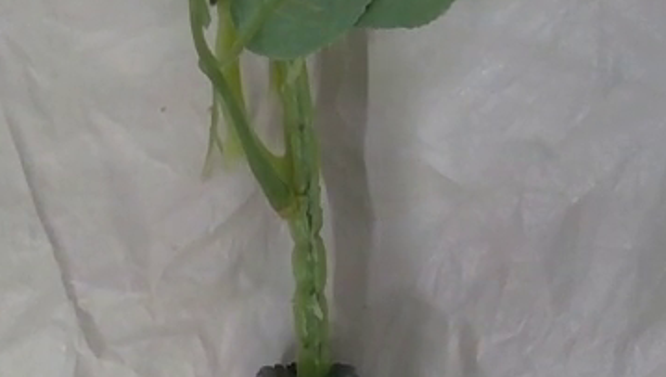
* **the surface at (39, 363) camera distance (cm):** 15.1
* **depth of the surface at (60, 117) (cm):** 14.4
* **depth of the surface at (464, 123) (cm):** 13.7
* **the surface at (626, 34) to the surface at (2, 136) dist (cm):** 10.9
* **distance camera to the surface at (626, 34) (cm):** 13.2
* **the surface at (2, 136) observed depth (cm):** 14.6
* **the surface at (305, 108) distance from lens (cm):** 12.7
